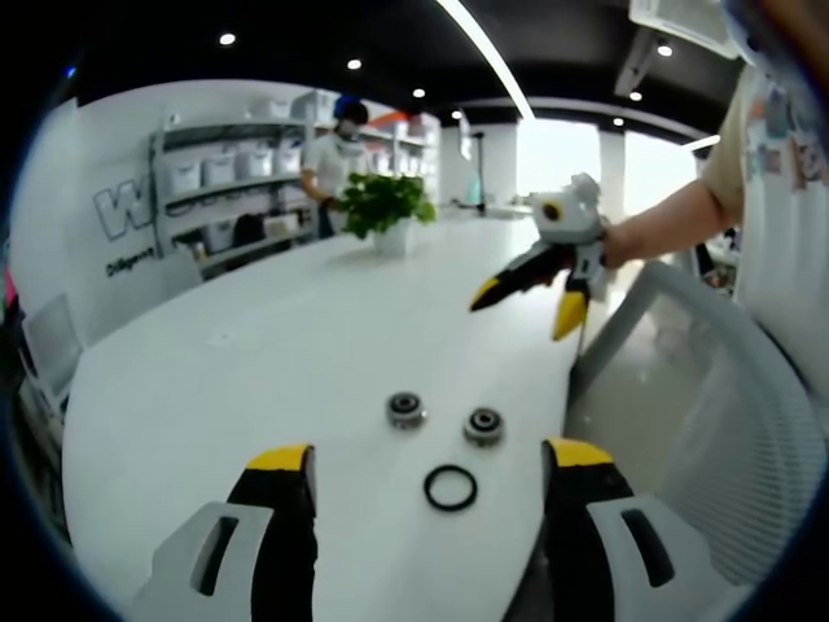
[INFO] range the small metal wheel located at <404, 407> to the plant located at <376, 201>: 72 centimetres
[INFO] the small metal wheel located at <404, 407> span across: 4 centimetres
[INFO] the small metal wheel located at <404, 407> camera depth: 27 centimetres
